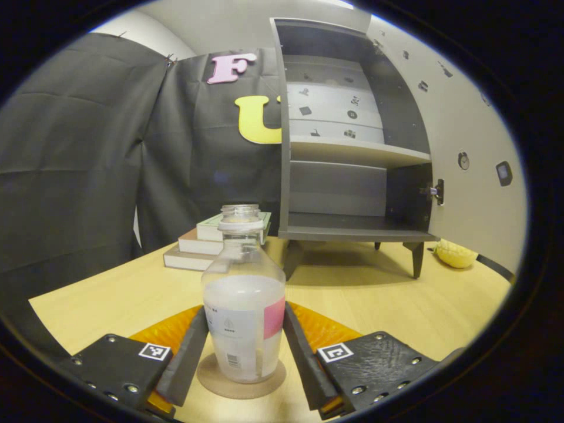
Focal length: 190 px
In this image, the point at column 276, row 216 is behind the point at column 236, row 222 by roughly 29 inches.
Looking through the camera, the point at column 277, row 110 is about 32 inches away.
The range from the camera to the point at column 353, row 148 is 15 inches.
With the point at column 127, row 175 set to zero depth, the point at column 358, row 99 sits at -4 inches.
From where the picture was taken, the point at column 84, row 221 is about 18 inches away.
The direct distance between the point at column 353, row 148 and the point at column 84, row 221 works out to 40 inches.
